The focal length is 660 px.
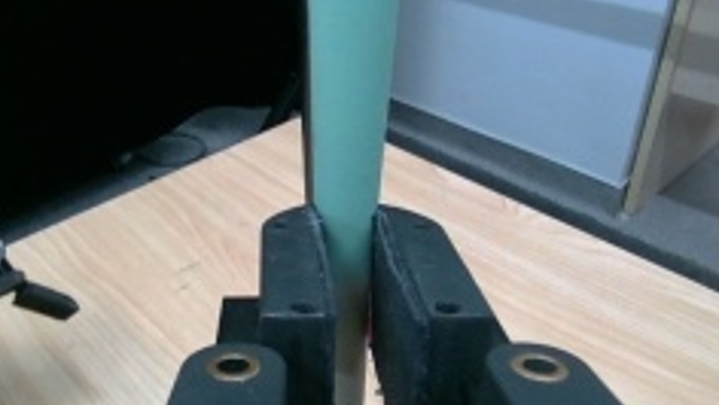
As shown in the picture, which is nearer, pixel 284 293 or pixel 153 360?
pixel 284 293

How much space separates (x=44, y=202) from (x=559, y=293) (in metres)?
1.192

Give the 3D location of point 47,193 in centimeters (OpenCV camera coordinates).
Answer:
(-68.1, -2.0, 137.6)

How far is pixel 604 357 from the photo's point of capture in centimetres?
48.0

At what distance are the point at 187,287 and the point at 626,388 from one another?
1.090 feet

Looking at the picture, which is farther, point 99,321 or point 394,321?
point 99,321

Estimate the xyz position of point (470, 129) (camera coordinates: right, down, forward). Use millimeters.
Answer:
(298, -199, 1868)

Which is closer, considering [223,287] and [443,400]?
[443,400]

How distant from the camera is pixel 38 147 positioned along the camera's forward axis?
1320 mm

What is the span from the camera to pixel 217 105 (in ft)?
5.429

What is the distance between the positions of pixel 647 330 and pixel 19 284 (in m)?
0.441

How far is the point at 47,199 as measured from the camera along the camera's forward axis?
1379mm

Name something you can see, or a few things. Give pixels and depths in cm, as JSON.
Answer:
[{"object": "utensil", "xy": [345, 83], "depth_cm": 8.5}]

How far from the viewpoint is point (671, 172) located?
1757 mm

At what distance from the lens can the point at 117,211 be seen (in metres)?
0.626

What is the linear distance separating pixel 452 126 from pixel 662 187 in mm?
552

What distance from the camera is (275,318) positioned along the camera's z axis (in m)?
0.073

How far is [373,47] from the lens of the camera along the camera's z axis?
83 mm
